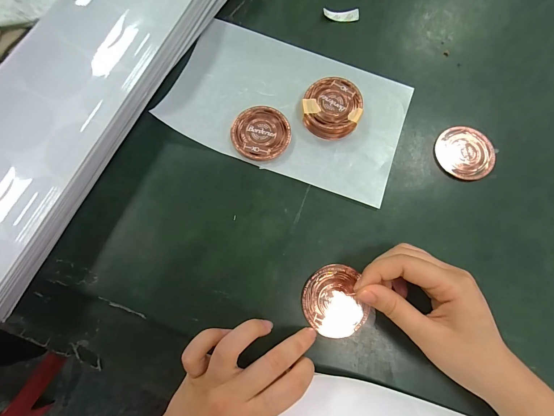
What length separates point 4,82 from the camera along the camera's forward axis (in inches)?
10.25

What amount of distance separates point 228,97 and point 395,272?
0.807ft

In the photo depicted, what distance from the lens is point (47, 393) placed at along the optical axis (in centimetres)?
92.1

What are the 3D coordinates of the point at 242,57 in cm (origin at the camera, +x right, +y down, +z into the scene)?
(-4.0, -17.3, 32.1)

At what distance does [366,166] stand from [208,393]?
248mm

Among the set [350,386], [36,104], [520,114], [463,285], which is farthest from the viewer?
[520,114]

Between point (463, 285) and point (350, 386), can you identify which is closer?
point (463, 285)

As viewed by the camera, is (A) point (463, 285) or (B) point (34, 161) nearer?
(A) point (463, 285)

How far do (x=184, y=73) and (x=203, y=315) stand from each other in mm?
256

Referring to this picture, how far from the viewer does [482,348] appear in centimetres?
19.2

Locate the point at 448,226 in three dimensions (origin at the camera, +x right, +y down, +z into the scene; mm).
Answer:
(173, 19, 283)

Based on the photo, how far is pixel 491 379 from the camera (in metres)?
0.191

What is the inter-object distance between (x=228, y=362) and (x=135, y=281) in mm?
124

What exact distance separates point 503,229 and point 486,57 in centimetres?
20.8

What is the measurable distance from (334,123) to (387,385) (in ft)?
0.807

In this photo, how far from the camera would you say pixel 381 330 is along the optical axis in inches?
10.22

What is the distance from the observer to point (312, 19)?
1.110 ft

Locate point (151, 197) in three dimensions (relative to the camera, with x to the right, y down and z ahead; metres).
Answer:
(-0.125, -0.010, 0.277)

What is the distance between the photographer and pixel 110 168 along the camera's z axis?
284 millimetres

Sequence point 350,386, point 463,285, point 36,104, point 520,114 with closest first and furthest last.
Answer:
1. point 463,285
2. point 350,386
3. point 36,104
4. point 520,114

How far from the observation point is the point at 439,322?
0.202m

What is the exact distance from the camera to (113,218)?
27.4 centimetres
